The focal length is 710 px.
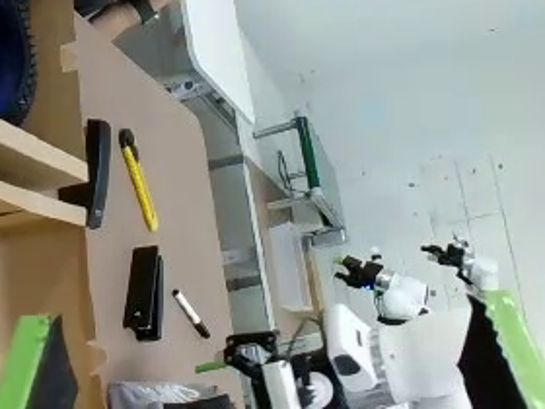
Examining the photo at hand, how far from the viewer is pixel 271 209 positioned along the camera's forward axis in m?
2.49

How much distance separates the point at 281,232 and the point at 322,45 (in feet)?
5.29

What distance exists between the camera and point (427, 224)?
12.201 ft

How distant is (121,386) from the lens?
736 mm

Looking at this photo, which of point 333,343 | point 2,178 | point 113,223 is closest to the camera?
point 2,178

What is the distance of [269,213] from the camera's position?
97.75 inches

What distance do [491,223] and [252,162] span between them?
5.840 feet

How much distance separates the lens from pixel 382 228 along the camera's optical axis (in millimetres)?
3758

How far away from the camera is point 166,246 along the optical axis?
39.80 inches

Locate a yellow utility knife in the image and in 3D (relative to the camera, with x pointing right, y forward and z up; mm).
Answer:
[139,176], at (-179, 938, 37)

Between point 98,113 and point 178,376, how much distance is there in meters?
0.37

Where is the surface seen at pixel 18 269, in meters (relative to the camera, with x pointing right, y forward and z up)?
(-0.218, 0.582, -0.059)

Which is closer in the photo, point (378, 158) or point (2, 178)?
point (2, 178)

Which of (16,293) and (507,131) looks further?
(507,131)

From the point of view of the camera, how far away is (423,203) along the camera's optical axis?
12.306ft

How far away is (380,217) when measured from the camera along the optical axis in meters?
3.78

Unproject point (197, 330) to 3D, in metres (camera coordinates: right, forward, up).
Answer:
(-0.113, 1.070, -0.194)

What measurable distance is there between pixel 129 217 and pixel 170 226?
147 millimetres
